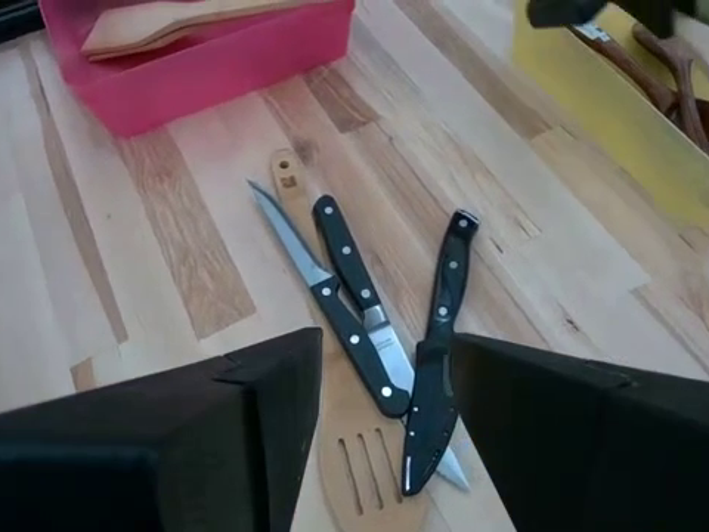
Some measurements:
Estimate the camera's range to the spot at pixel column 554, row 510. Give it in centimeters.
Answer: 7.2 centimeters.
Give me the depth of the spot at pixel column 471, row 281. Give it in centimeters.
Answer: 35.4 centimeters.
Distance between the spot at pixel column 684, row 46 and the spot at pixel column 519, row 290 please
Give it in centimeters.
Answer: 23.3 centimeters.
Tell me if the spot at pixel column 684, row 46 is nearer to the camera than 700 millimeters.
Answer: Yes.
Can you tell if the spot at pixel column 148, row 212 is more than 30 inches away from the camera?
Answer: No.
